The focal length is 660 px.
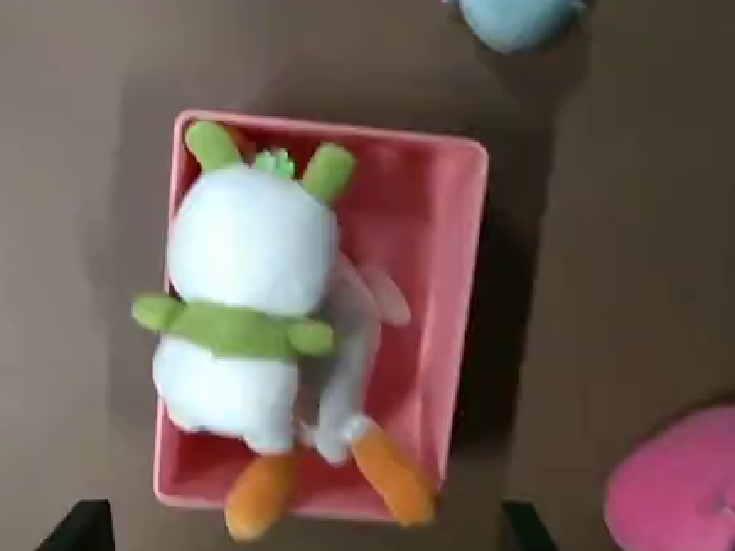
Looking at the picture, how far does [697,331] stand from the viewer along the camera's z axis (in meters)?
0.646

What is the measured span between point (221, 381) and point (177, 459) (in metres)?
0.148

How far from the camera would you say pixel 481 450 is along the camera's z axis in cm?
65.5

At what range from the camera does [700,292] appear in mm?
640

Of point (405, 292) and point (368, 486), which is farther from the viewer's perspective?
point (405, 292)

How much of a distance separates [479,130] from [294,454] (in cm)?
33.5

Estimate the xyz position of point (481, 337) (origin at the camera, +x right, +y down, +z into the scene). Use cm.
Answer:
(11.0, 6.1, 63.6)

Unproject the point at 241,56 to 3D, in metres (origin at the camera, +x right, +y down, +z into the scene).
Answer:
(-0.113, -0.196, 0.581)

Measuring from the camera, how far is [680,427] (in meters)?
0.639

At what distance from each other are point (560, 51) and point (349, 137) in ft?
0.711

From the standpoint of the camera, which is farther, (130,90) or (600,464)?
(600,464)

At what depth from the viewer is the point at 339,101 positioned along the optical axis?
1.943 feet

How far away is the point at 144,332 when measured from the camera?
0.616 metres

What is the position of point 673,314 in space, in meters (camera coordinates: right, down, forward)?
(0.297, 0.038, 0.642)

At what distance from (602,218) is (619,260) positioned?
45 mm

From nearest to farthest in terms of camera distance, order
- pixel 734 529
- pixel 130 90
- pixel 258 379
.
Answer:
pixel 258 379 → pixel 734 529 → pixel 130 90

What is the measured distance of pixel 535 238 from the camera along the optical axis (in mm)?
623

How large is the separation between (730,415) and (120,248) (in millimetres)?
593

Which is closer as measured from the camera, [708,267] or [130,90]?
[130,90]

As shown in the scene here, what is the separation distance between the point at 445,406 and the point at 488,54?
0.316 metres

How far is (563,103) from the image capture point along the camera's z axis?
60.4cm

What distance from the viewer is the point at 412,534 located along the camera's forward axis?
2.186 feet

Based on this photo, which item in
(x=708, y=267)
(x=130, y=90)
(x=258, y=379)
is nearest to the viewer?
(x=258, y=379)
